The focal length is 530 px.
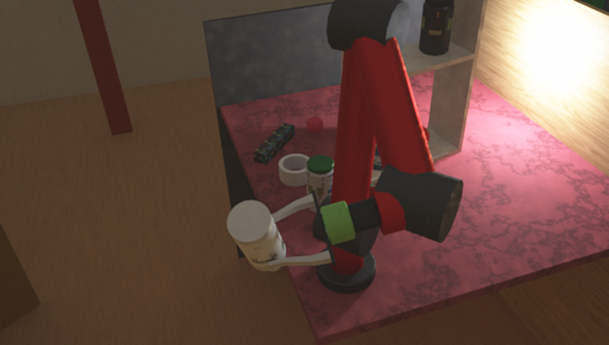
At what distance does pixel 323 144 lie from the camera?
67.98 inches

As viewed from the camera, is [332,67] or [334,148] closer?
[334,148]

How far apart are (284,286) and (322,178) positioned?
1.06m

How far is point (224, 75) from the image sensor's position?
6.276 feet

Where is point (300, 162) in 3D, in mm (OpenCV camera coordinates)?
(-12, -29, 1606)

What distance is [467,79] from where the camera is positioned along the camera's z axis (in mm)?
1521

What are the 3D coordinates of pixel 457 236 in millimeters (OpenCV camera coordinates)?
(395, 164, 1364)

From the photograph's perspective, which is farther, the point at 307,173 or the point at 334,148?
the point at 334,148

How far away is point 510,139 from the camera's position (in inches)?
67.39

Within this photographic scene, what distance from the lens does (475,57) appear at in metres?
1.47

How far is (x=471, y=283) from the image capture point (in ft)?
4.06

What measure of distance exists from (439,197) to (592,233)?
766 mm

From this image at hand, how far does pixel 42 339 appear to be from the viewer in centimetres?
212.5

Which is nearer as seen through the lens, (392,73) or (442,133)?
(392,73)

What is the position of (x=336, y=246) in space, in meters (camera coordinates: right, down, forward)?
(0.071, 0.165, 1.174)

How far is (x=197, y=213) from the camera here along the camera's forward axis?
271.4 centimetres

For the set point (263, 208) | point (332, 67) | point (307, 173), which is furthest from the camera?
point (332, 67)

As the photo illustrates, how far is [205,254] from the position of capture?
97.53 inches

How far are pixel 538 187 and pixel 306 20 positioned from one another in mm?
963

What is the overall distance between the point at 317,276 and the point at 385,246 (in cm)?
20.3

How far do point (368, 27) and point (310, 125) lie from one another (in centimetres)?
83.9

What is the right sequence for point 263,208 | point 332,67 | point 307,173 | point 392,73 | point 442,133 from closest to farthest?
point 263,208, point 392,73, point 307,173, point 442,133, point 332,67

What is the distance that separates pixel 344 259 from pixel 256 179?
0.49 m
